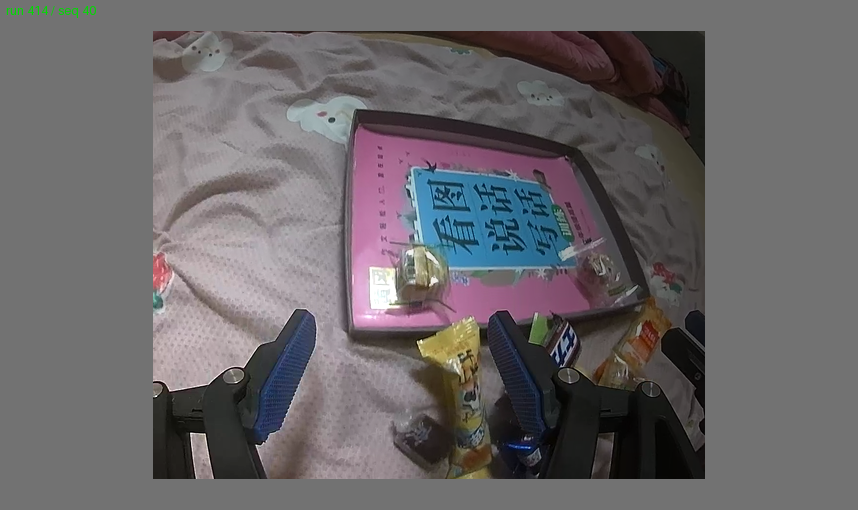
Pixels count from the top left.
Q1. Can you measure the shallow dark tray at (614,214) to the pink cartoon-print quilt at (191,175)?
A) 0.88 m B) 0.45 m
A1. B)

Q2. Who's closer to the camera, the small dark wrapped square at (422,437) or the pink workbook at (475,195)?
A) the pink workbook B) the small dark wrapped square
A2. B)

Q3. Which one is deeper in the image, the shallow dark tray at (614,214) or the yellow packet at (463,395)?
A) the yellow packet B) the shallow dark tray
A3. B)

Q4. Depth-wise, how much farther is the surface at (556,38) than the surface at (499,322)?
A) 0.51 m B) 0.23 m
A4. A)

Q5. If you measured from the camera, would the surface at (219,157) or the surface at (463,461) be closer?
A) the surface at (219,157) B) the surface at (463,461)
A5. B)

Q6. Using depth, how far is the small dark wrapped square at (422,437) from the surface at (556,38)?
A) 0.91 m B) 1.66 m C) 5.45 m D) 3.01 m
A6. A)

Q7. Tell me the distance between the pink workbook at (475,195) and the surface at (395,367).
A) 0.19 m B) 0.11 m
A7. A)

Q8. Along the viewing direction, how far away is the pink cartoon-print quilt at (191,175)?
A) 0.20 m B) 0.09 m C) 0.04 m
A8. A)

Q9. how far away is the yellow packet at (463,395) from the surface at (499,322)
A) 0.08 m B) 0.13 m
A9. A)

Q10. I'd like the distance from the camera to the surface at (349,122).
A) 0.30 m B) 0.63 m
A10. A)

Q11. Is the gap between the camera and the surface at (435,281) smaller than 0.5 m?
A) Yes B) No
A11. A)

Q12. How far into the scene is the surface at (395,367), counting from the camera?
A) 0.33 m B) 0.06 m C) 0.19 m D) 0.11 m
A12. C)

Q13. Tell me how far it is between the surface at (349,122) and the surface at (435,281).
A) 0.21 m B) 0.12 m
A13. A)

